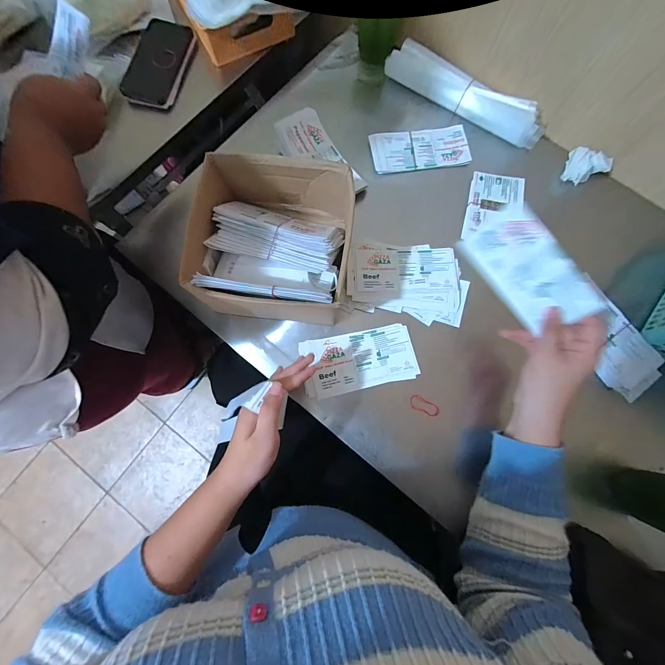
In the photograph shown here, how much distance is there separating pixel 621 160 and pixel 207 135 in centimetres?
70.2

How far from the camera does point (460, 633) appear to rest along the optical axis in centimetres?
20.4

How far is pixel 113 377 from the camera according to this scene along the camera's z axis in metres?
0.49

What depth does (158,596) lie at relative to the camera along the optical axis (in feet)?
0.89

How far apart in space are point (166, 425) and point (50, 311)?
1.00 meters

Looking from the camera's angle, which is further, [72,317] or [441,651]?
[72,317]

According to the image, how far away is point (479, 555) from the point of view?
13.17 inches

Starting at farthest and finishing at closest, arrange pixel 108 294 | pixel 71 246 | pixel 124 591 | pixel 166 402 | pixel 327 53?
1. pixel 166 402
2. pixel 327 53
3. pixel 108 294
4. pixel 71 246
5. pixel 124 591

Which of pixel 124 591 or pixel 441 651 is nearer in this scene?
pixel 441 651

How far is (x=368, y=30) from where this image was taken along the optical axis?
50.9 centimetres

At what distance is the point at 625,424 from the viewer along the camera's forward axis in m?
0.42

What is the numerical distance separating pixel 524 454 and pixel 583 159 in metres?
0.45

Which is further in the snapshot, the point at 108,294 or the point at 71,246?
the point at 108,294

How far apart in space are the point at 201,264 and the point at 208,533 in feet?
0.98

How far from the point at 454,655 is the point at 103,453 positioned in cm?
131.2

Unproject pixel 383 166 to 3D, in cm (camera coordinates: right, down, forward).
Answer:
(8.2, -26.6, 48.5)

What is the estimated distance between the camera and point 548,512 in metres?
0.31

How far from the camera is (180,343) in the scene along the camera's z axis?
868mm

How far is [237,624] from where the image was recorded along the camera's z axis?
0.681 ft

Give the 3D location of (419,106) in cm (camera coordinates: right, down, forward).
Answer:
(15.4, -40.2, 53.8)

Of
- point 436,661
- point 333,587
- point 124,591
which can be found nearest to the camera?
point 436,661

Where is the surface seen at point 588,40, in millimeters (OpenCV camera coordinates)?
(329, -377, 390)

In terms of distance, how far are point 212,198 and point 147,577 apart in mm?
414
